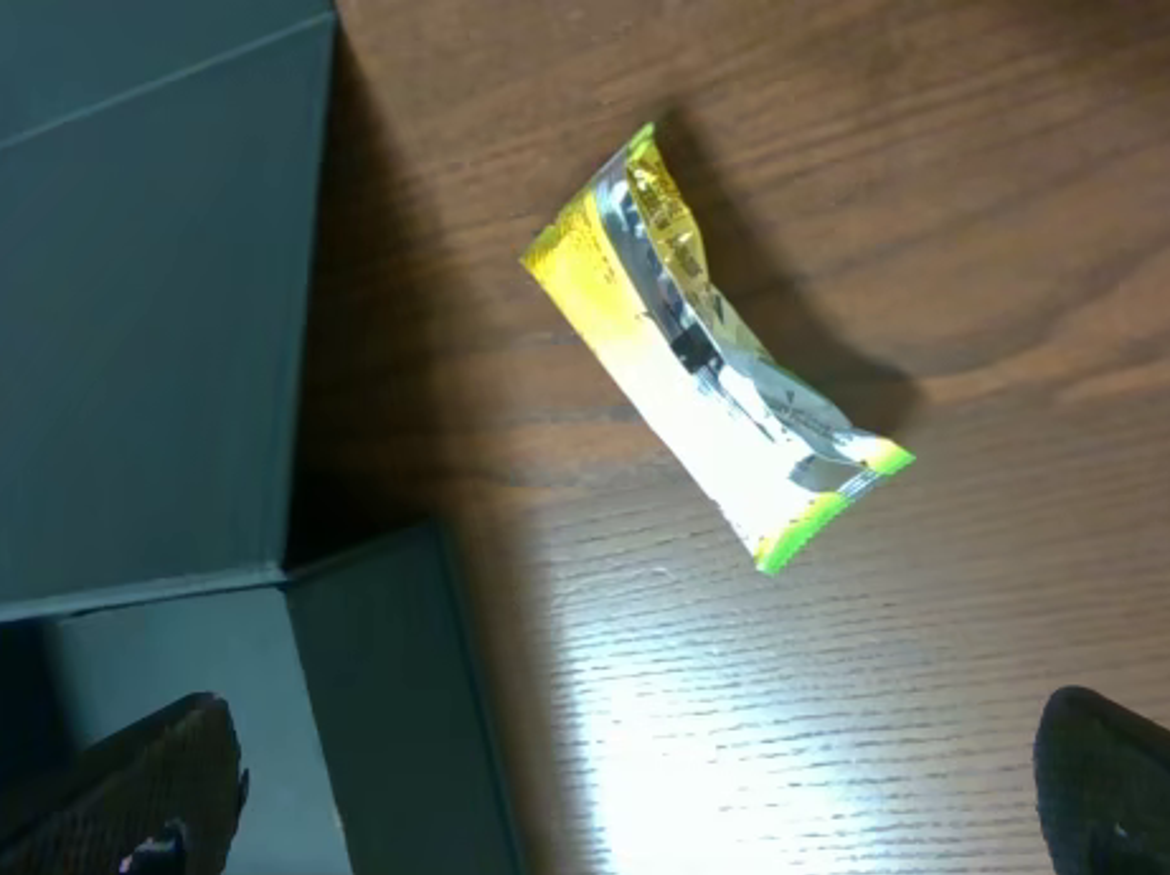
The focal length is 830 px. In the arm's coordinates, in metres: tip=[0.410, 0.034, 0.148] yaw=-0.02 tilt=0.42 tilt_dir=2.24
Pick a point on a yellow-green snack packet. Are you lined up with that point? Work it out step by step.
Yellow-green snack packet: pixel (780, 460)
Where the gripper would land: (762, 528)
Offset right in the picture: about 0.006 m
Offset up in the picture: about 0.020 m
Picture right, in the arm's axes = (cos(yaw), sin(yaw)) = (cos(-0.02), sin(-0.02)) = (1.000, -0.020)
Picture up, in the arm's axes = (-sin(yaw), cos(yaw)) = (0.020, 1.000)
Move = offset right * picture right + offset up * picture up = 0.006 * (1.000, -0.020) + 0.020 * (0.020, 1.000) = (0.006, 0.020) m
New position = tip + move = (0.410, 0.034) + (0.006, 0.020) = (0.416, 0.054) m
Distance to move = sqrt(0.006^2 + 0.020^2) = 0.021 m
Lined up (within 0.02 m)? 0.021 >= 0.02, so no
